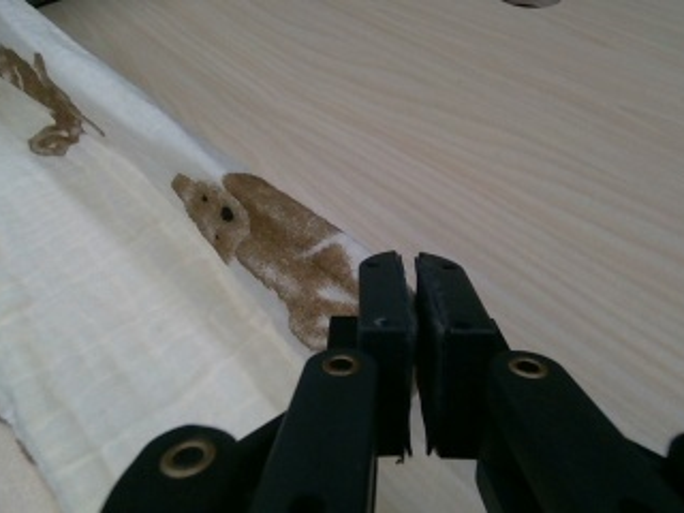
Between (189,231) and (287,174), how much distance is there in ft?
0.174

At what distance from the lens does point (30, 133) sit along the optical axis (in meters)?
0.256

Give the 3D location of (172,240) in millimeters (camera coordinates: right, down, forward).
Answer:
(-72, -7, 201)

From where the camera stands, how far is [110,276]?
191mm

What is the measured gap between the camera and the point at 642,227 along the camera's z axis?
19.0 centimetres

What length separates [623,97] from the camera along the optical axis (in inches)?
9.71

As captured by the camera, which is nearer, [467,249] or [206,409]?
[206,409]

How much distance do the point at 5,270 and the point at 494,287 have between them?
0.199 meters

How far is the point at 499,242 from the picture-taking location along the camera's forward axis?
19.1 cm

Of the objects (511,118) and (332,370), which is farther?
(511,118)

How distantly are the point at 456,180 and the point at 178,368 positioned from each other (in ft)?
0.467

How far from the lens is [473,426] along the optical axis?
7.3cm

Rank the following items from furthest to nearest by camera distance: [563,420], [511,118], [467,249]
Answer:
[511,118] → [467,249] → [563,420]

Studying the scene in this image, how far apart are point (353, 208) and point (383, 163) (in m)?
0.032

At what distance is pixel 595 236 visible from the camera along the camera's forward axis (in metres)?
0.189

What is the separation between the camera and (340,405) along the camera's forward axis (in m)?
0.061

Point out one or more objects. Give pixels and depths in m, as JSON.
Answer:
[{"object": "cloth", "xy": [69, 353], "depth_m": 0.170}]

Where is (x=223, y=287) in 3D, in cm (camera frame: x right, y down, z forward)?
(-4.6, 1.2, 18.4)
